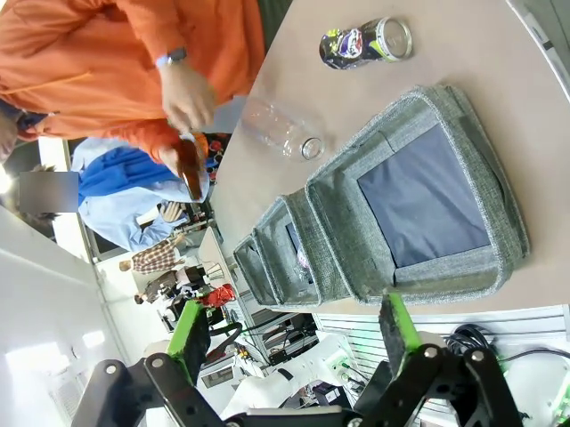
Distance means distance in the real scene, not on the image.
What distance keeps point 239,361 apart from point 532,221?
2.83 meters

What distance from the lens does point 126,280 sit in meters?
5.13

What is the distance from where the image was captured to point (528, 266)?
29.6cm

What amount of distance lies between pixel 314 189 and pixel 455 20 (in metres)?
0.33

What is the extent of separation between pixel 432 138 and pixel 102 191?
1236mm

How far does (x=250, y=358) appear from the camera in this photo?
2516mm

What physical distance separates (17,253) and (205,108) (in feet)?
9.94

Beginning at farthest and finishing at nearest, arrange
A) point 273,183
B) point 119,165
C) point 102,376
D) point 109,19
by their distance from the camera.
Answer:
point 119,165
point 273,183
point 109,19
point 102,376

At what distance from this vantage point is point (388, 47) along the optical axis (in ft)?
1.06

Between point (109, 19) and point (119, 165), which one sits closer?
point (109, 19)

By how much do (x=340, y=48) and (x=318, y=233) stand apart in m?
0.32

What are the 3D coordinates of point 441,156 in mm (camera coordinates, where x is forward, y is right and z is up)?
(360, 192, 78)

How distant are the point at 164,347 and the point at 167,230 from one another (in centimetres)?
144.3

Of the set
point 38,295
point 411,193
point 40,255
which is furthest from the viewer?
point 40,255

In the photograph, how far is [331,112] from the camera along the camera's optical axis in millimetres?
531

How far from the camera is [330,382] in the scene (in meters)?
1.03

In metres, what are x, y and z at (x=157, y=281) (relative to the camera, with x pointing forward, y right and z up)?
(4.899, -2.092, -1.019)

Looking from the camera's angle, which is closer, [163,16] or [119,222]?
[163,16]

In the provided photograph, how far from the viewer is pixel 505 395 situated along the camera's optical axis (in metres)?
0.07

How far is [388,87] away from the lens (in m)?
0.41

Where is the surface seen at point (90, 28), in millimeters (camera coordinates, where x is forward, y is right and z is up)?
(485, -398, 390)

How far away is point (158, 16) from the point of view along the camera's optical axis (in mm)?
468

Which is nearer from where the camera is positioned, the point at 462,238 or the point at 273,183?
the point at 462,238
